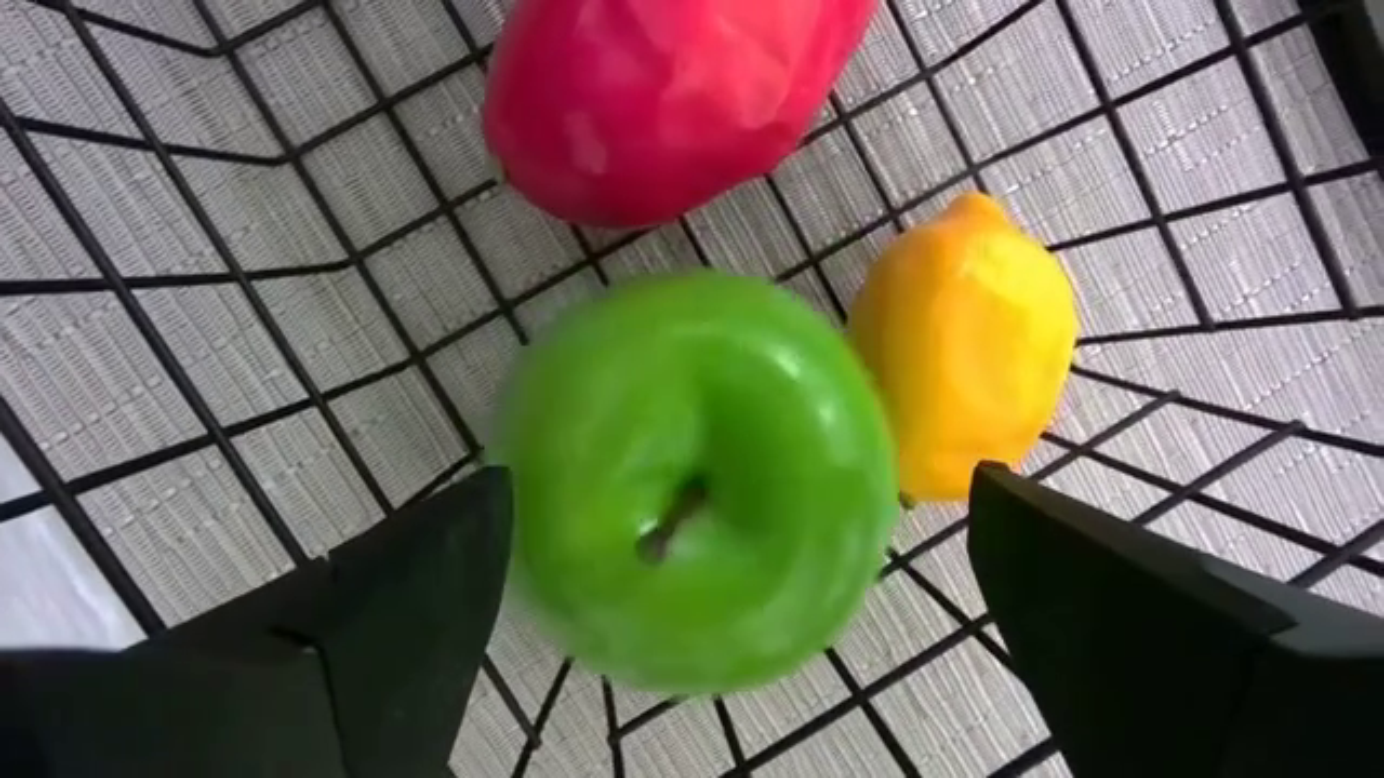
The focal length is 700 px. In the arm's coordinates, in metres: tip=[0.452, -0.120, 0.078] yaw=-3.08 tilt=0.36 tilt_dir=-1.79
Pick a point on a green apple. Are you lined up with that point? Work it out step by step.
Green apple: at (693, 480)
Going straight down, the gripper lands at: (742, 496)
Gap right in the picture ≈ -0.008 m
Gap up in the picture ≈ 0.002 m
Picture right, in the arm's axes = (cos(yaw), sin(yaw)) = (cos(-3.08), sin(-3.08)) = (-0.998, -0.062)
Picture up, in the arm's axes = (-sin(yaw), cos(yaw)) = (0.062, -0.998)
Move = gap right × picture right + gap up × picture up = -0.008 × (-0.998, -0.062) + 0.002 × (0.062, -0.998) = (0.008, -0.002) m
New position = tip + move = (0.452, -0.120) + (0.008, -0.002) = (0.460, -0.122) m
Distance to move = √(0.008² + (-0.002)²) = 0.008 m
Lined up (within 0.02 m)? 0.008 < 0.02, so yes
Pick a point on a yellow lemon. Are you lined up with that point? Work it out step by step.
Yellow lemon: at (967, 370)
Going straight down, the gripper lands at: (742, 496)
Gap right in the picture ≈ 0.055 m
Gap up in the picture ≈ 0.023 m
Picture right, in the arm's axes = (cos(yaw), sin(yaw)) = (cos(-3.08), sin(-3.08)) = (-0.998, -0.062)
Picture up, in the arm's axes = (-sin(yaw), cos(yaw)) = (0.062, -0.998)
Move = gap right × picture right + gap up × picture up = 0.055 × (-0.998, -0.062) + 0.023 × (0.062, -0.998) = (-0.053, -0.026) m
New position = tip + move = (0.452, -0.120) + (-0.053, -0.026) = (0.399, -0.146) m
Distance to move = √((-0.053)² + (-0.026)²) = 0.059 m
Lined up (within 0.02 m)? 0.059 ≥ 0.02, so no
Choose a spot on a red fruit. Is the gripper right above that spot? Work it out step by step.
Red fruit: at (658, 98)
Going straight down, the gripper lands at: (742, 496)
Gap right in the picture ≈ -0.014 m
Gap up in the picture ≈ 0.073 m
Picture right, in the arm's axes = (cos(yaw), sin(yaw)) = (cos(-3.08), sin(-3.08)) = (-0.998, -0.062)
Picture up, in the arm's axes = (-sin(yaw), cos(yaw)) = (0.062, -0.998)
Move = gap right × picture right + gap up × picture up = -0.014 × (-0.998, -0.062) + 0.073 × (0.062, -0.998) = (0.018, -0.072) m
New position = tip + move = (0.452, -0.120) + (0.018, -0.072) = (0.470, -0.192) m
Distance to move = √(0.018² + (-0.072)²) = 0.074 m
Lined up (within 0.02 m)? 0.074 ≥ 0.02, so no
